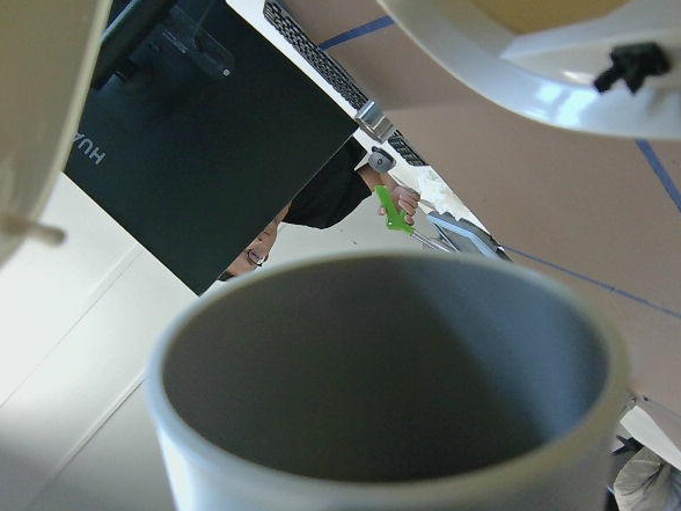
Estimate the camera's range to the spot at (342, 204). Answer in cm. 172 cm
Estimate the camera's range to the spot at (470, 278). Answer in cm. 14 cm
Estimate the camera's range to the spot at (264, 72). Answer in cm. 73 cm
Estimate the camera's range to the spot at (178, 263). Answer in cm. 71 cm
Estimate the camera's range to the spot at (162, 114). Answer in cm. 72 cm
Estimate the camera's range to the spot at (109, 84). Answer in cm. 72 cm
